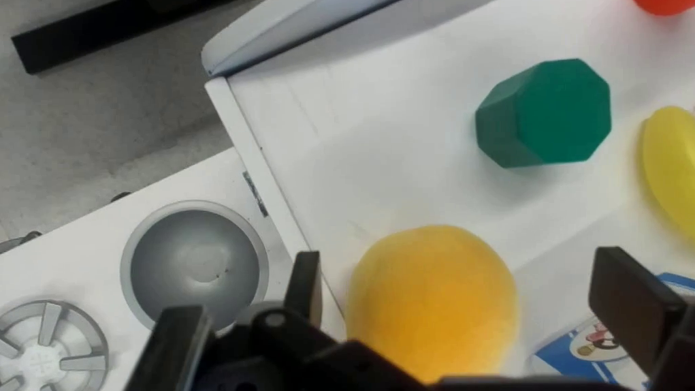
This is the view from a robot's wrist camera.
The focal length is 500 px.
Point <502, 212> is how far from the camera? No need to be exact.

It's roughly 22 cm from the lens.

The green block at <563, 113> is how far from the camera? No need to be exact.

It's roughly 18 cm from the lens.

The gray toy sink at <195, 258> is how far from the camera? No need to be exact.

It's roughly 62 cm from the lens.

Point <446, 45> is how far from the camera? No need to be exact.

It's roughly 22 cm from the lens.

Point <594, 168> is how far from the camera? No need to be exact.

It's roughly 23 cm from the lens.

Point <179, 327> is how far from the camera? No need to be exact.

It's roughly 11 cm from the lens.

